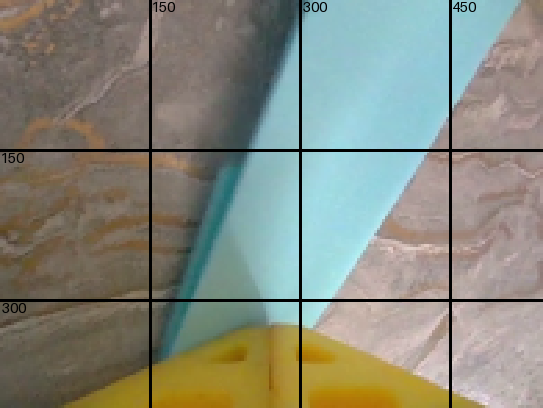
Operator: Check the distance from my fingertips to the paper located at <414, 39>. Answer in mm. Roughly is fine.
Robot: about 57 mm
